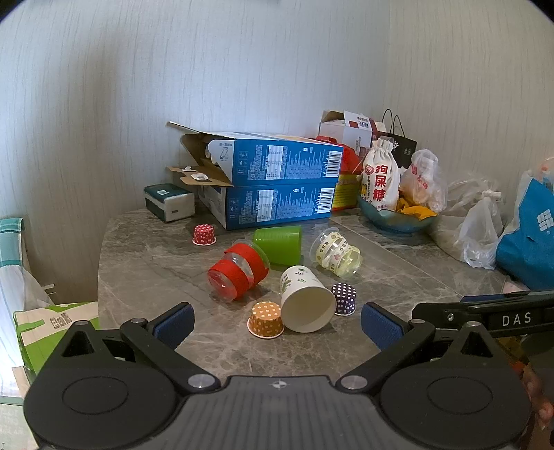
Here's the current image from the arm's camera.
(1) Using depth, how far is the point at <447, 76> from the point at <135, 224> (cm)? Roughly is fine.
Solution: Roughly 123 cm.
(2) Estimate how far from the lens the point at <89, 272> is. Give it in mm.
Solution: The point at <89, 272> sits about 644 mm away.
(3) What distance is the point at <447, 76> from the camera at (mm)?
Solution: The depth is 704 mm.
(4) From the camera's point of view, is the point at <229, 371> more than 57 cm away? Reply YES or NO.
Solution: NO
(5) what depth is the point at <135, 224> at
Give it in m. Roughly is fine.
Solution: Roughly 0.57 m.
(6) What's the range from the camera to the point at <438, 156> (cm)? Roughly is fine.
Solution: About 87 cm.
